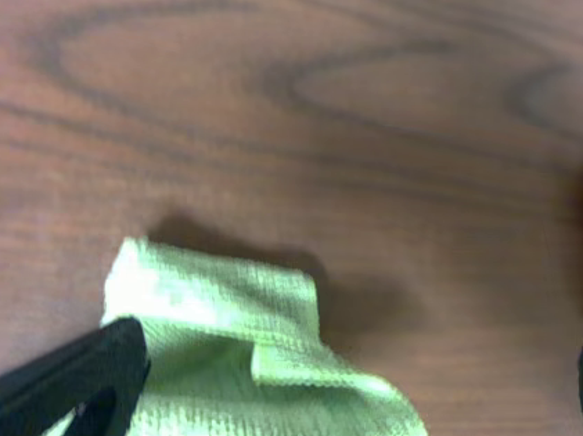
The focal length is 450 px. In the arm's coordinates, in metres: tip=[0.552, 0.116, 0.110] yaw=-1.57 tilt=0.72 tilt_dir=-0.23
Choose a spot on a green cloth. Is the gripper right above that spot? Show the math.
Green cloth: at (184, 288)
Where the gripper would land: (315, 339)
Gap right in the picture ≈ -0.051 m
Gap up in the picture ≈ 0.019 m
Picture right, in the arm's axes = (cos(yaw), sin(yaw)) = (cos(-1.57), sin(-1.57)) = (0.001, -1.000)
Picture up, in the arm's axes = (-sin(yaw), cos(yaw)) = (1.000, 0.001)
Move = gap right × picture right + gap up × picture up = -0.051 × (0.001, -1.000) + 0.019 × (1.000, 0.001) = (0.019, 0.051) m
New position = tip + move = (0.552, 0.116) + (0.019, 0.051) = (0.571, 0.167) m
Distance to move = √(0.019² + 0.051²) = 0.054 m
Lined up (within 0.02 m)? 0.054 ≥ 0.02, so no
